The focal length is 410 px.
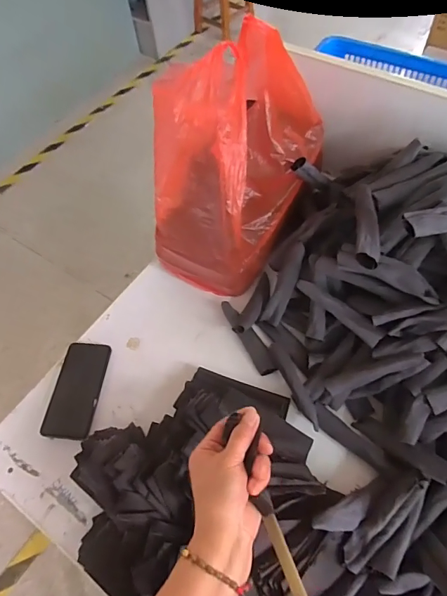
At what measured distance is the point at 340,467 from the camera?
622mm

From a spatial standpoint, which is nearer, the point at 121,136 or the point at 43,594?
the point at 43,594

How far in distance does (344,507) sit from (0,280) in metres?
1.655

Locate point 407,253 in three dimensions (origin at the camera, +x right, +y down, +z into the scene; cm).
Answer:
(26.6, -6.5, 59.3)

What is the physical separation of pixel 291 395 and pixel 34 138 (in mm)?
2244

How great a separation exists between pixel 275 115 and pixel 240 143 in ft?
0.488

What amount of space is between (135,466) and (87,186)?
2248 mm

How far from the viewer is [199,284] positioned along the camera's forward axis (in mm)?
781

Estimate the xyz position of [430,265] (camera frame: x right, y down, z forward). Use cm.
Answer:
(30.2, -4.8, 59.7)

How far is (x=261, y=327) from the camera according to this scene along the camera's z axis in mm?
741

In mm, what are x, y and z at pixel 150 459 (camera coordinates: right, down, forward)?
(-102, 227, 576)

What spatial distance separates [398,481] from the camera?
558 mm

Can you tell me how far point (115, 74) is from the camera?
8.209 ft

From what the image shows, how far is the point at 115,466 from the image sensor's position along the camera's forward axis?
55.8 cm

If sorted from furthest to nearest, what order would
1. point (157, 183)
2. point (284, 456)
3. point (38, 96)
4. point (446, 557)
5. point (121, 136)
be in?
point (121, 136) > point (38, 96) > point (157, 183) > point (284, 456) > point (446, 557)

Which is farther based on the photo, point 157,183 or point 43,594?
point 43,594

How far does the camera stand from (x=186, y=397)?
652 mm

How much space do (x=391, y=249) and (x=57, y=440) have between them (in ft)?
1.989

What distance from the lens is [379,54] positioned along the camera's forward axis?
3.800ft

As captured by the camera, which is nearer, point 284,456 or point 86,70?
point 284,456

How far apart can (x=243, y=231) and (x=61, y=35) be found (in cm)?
210.6

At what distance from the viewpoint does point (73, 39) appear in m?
2.214

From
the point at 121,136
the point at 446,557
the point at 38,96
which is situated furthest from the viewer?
the point at 121,136
